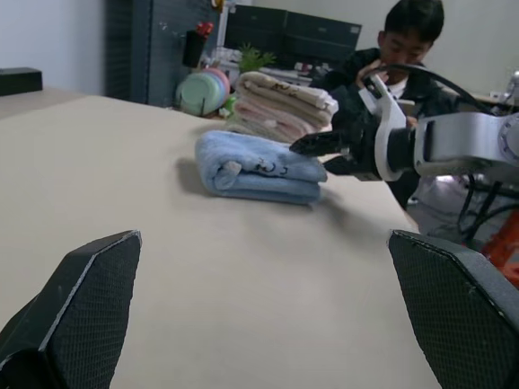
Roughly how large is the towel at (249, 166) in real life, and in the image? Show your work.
Actual size ≈ 15.3 cm
Edges: (197, 160), (326, 175)
Apparent size = √((326 - 197)² + (175 - 160)²) = 130 px
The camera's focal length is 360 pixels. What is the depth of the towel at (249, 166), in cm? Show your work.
Distance = focal length · actual size / apparent size = 360 · 15.3 / 130 = 42.4 cm
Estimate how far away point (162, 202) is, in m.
0.364
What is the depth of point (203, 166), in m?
0.400
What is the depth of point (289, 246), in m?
0.325
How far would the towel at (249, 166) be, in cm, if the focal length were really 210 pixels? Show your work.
Distance = focal length · actual size / apparent size = 210 · 15.3 / 130 = 24.7 cm
